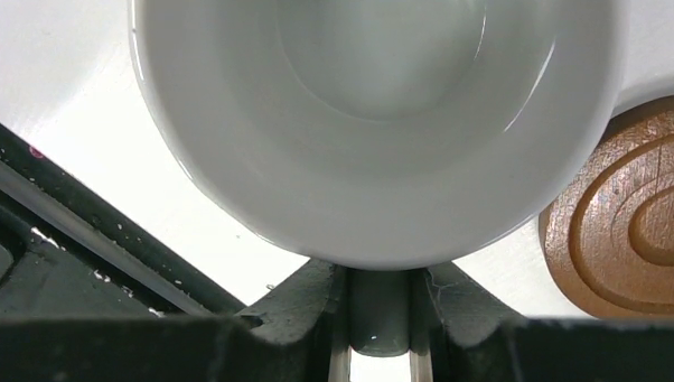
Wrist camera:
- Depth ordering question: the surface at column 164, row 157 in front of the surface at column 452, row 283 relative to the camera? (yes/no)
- No.
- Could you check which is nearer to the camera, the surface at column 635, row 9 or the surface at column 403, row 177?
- The surface at column 403, row 177.
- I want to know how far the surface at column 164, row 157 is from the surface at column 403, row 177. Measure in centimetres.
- About 13.3 cm.
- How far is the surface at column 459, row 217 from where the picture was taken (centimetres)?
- About 10.4 cm.
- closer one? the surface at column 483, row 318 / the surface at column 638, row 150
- The surface at column 483, row 318.
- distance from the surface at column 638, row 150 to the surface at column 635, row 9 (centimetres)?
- About 5.1 cm.
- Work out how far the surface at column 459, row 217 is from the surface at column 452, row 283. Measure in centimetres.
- About 1.7 cm.
